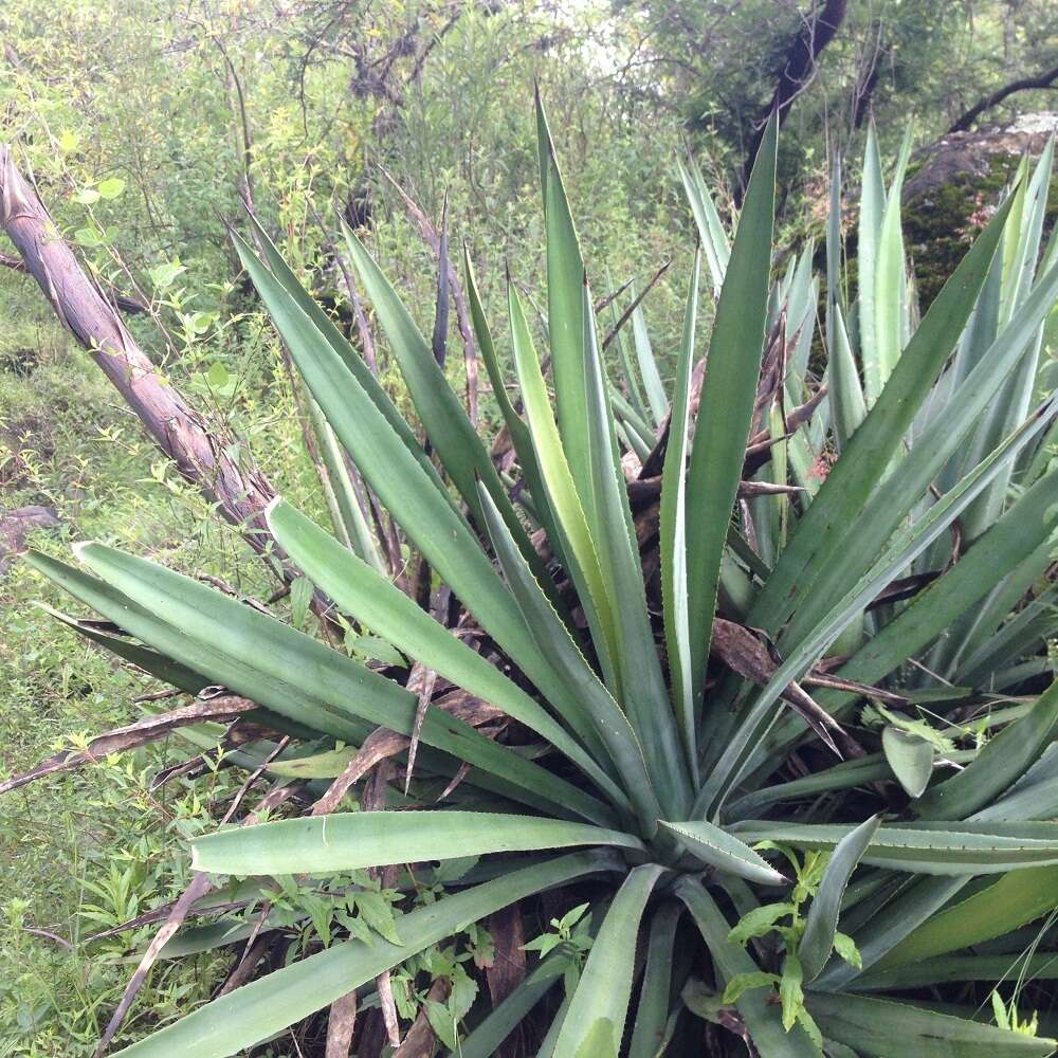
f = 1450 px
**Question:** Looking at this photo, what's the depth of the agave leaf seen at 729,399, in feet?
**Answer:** The camera is 6.2 feet from the agave leaf seen at 729,399.

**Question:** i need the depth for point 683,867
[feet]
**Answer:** Depth: 6.4 feet.

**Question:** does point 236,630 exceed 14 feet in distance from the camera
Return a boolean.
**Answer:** False

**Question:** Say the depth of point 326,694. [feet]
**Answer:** It's roughly 6.0 feet from the lens.

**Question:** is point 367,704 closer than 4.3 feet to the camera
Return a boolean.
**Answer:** False

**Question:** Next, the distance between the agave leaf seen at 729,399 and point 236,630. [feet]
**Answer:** Roughly 2.3 feet in a straight line.

